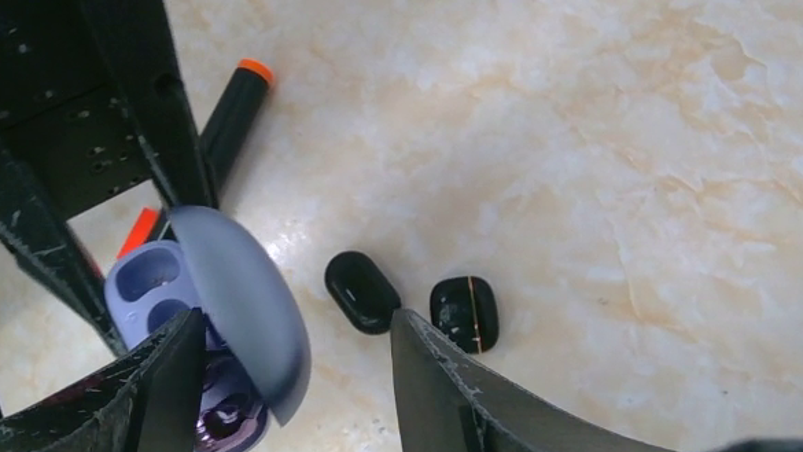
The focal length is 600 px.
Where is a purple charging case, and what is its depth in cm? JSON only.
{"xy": [210, 271], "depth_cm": 14.6}
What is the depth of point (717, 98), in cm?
42.0
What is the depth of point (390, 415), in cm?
41.3
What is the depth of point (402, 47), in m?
0.499
